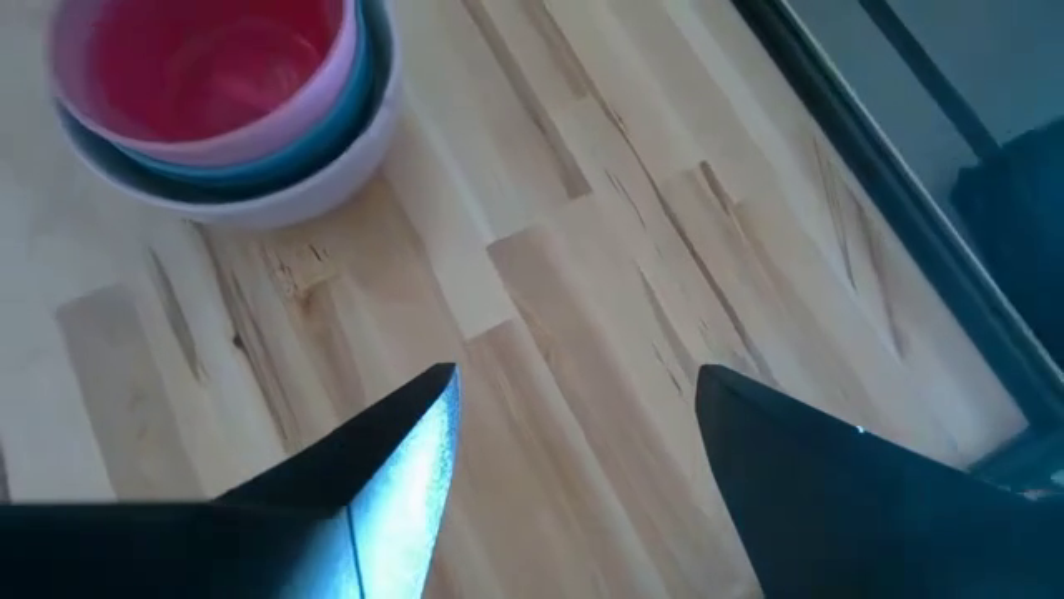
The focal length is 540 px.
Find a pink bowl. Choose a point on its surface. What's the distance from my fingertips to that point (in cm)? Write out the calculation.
Where the fingertips would meet: at (585, 393), depth ~ 10.9 cm
Pink bowl: at (197, 80), depth ~ 32.4 cm
Ahead = object depth - fingertip depth = 32.4 - 10.9 = 21.5 cm
Right of the fingertips ~ -21.4 cm
Down from the fingertips ~ -15.2 cm
Distance = sqrt(ahead**2 + right**2 + down**2) = sqrt(21.5**2 + (-21.4)**2 + (-15.2)**2) = 33.9 cm
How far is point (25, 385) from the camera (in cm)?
33.5
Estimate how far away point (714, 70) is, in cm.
42.5
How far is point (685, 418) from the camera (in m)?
0.355
